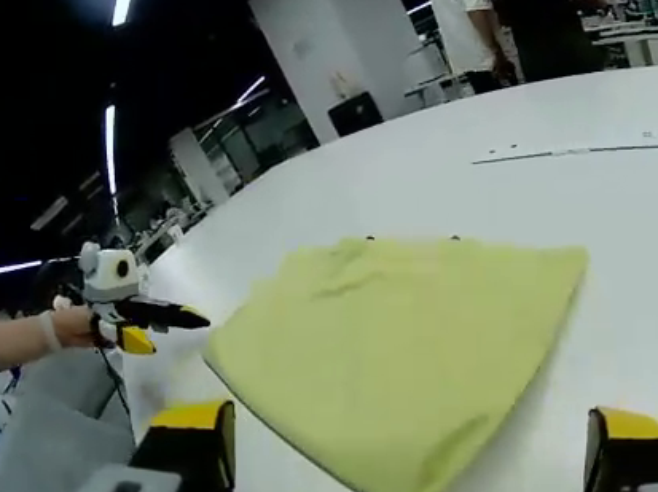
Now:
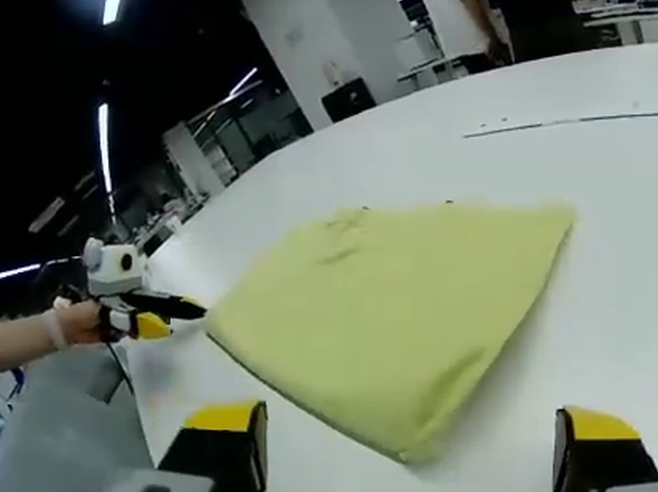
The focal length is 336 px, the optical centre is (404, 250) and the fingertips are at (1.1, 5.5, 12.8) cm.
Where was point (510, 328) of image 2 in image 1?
[519, 387]
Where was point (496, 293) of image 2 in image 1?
[504, 347]
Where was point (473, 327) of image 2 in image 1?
[479, 384]
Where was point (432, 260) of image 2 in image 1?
[438, 303]
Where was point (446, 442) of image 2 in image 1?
out of view
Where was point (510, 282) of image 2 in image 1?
[519, 335]
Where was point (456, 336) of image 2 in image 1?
[461, 394]
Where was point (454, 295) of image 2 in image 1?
[461, 346]
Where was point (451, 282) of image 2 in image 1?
[458, 331]
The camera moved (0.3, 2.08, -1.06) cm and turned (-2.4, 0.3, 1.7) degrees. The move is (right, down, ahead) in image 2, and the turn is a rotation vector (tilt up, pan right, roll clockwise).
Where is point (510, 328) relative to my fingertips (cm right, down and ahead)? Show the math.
Match in image 1: (519, 387)
Lens distortion: too large to triangulate
Estimated depth ~ 16.9 cm
Right of the camera ~ 5.6 cm
Down from the camera ~ 4.2 cm
From the fingertips = (right, down, depth) - fingertips = (5.6, 4.2, 16.9) - (1.1, 5.5, 12.8) = (4.5, -1.3, 4.1) cm
Would the fingertips close on that exact spot? no
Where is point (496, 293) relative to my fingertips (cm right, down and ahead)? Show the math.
Match in image 1: (504, 347)
Lens distortion: too large to triangulate
Estimated depth ~ 19.6 cm
Right of the camera ~ 5.5 cm
Down from the camera ~ 2.6 cm
From the fingertips = (right, down, depth) - fingertips = (5.5, 2.6, 19.6) - (1.1, 5.5, 12.8) = (4.4, -2.9, 6.8) cm
Would the fingertips close on that exact spot? no
